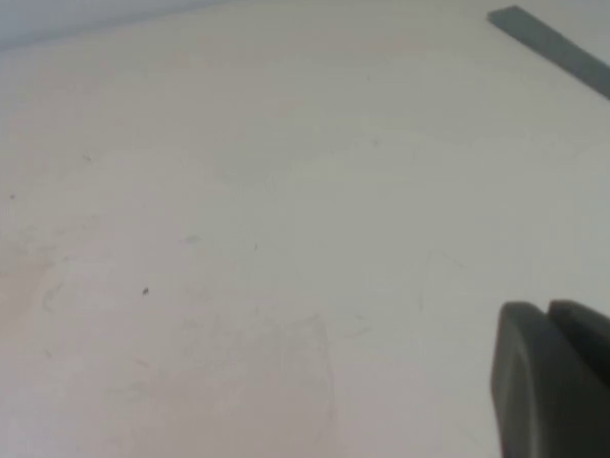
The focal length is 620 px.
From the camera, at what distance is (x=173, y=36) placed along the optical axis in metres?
0.612

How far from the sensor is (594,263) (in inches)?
13.09

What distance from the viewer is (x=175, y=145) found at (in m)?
0.471

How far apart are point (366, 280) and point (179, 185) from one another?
0.162m

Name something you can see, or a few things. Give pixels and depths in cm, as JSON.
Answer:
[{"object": "grey strip", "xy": [562, 55], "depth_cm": 49.8}]

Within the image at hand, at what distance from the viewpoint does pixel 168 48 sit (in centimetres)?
59.3

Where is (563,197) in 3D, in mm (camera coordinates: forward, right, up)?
(377, 157, 19)

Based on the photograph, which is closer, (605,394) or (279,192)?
(605,394)

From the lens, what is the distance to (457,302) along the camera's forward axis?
328 mm

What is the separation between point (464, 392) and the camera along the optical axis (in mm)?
284

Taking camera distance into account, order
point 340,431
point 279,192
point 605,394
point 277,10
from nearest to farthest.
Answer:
1. point 605,394
2. point 340,431
3. point 279,192
4. point 277,10

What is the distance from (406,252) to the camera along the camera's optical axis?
36.0 cm

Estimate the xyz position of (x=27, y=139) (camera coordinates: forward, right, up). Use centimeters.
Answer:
(49.5, -21.9, 7.0)

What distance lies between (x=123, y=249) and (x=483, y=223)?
8.69 inches

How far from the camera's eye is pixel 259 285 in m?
0.351

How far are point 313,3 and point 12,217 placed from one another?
1.214 feet

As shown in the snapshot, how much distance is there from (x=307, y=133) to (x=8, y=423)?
0.904ft

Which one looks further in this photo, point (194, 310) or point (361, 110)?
point (361, 110)
